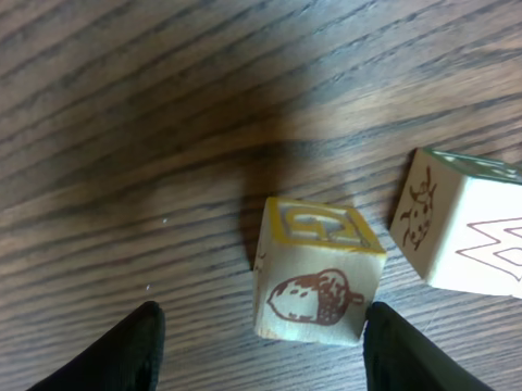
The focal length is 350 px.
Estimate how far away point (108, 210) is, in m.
0.114
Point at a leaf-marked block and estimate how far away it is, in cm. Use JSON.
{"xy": [321, 254], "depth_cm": 8.6}
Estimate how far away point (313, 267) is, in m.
0.087
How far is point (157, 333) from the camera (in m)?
0.090
